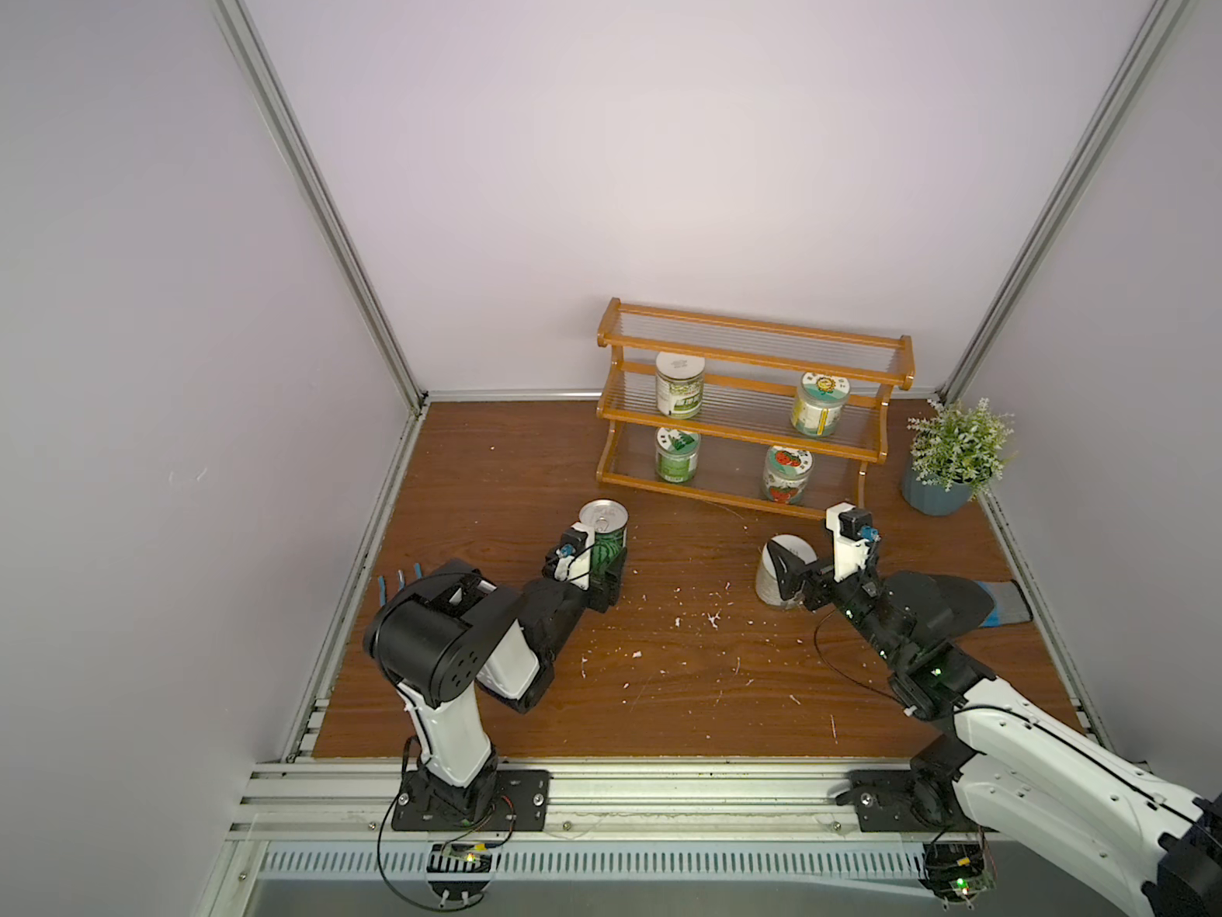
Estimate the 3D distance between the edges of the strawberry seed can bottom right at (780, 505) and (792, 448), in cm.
10.7
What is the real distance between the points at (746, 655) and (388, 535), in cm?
66.7
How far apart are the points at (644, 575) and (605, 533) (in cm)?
15.4
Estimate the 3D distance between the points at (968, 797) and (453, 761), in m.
0.561
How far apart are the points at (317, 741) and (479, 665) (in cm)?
47.6
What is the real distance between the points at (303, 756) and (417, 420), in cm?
66.4
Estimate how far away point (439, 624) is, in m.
0.507
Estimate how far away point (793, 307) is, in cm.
108.5
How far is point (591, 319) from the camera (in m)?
0.921
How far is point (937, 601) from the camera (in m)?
0.596
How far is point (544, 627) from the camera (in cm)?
71.6
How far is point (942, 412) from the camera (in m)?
0.968
